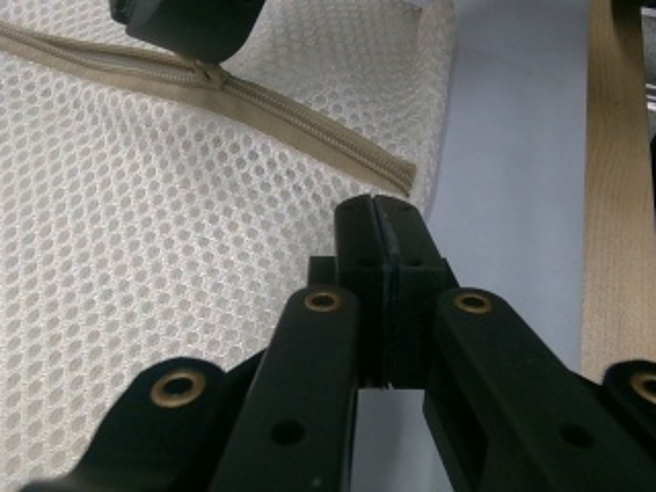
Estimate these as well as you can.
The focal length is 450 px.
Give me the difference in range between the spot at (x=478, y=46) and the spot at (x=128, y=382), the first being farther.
6.2 centimetres.
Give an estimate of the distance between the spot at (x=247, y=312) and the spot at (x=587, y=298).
9.8 centimetres.
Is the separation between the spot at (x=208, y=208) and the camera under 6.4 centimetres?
No.
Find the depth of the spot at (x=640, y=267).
13.4 centimetres.
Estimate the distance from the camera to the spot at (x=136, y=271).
10.6 centimetres.
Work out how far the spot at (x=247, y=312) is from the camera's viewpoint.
10.4 centimetres.
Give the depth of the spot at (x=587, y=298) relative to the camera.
12.8 centimetres.
